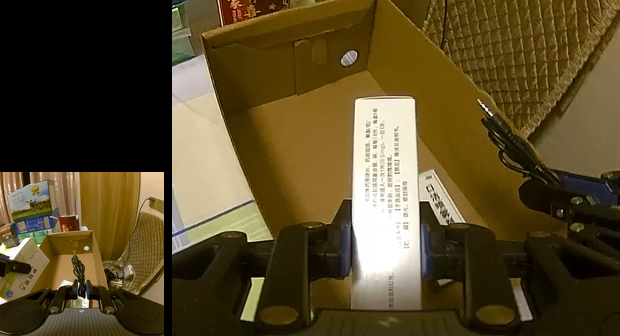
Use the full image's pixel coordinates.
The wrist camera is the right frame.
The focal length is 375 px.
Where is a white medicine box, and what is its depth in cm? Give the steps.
Pixel: (385, 181)
Opposite edges: (351, 203), (419, 203)
Size in pixels = 419 - 351 = 68 px
Real size ~ 2.4 cm
Depth = focal length * real size / size in pixels = 375 * 2.4 / 68 = 13.2 cm
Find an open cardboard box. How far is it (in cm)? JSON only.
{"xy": [276, 37], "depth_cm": 36.0}
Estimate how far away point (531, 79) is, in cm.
72.9
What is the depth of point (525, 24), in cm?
70.4
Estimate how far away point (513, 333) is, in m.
0.058
